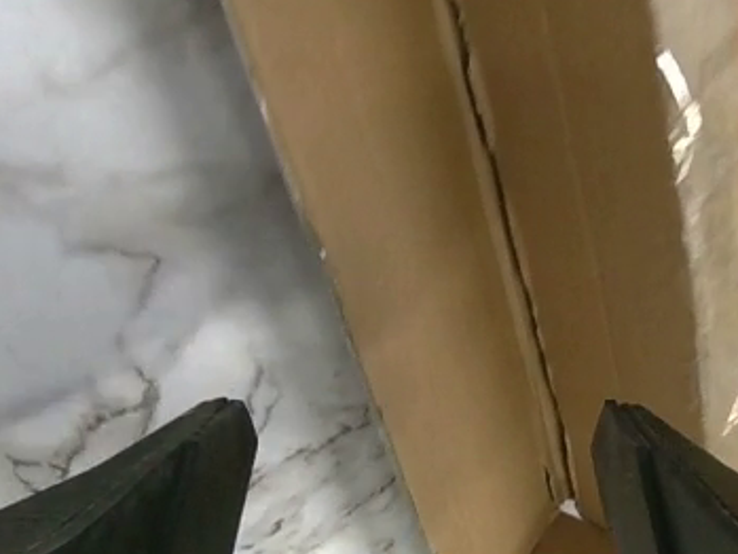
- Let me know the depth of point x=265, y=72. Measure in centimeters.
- Around 14.7cm
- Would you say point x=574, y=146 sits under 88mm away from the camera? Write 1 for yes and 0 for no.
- 0
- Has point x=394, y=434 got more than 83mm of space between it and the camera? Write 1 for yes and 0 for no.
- 1
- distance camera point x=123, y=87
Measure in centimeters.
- Around 15.7cm
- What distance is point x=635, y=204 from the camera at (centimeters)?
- Around 15.8cm
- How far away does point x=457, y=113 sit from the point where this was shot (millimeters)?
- Around 182mm
